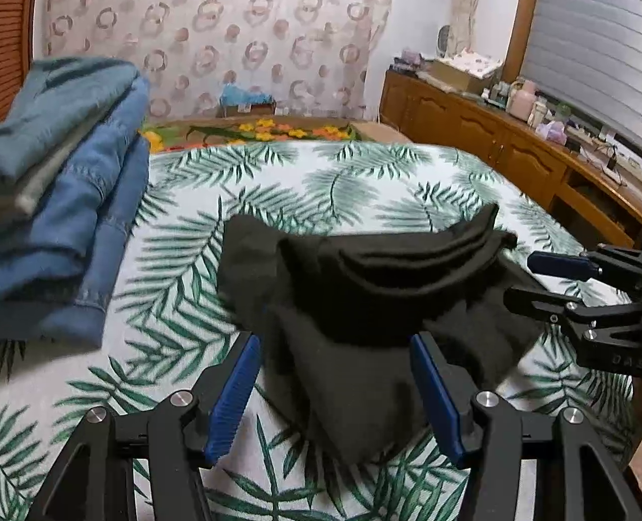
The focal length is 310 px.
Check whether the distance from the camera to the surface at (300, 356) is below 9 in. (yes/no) Yes
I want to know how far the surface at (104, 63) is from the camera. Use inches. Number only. 8
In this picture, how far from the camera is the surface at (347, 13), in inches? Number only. 57
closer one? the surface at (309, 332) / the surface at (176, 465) surface at (176, 465)
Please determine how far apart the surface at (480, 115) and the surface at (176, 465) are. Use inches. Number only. 65
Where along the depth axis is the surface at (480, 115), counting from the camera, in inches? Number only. 50
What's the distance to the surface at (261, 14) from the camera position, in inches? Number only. 53
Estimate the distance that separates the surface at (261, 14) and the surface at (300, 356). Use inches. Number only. 75
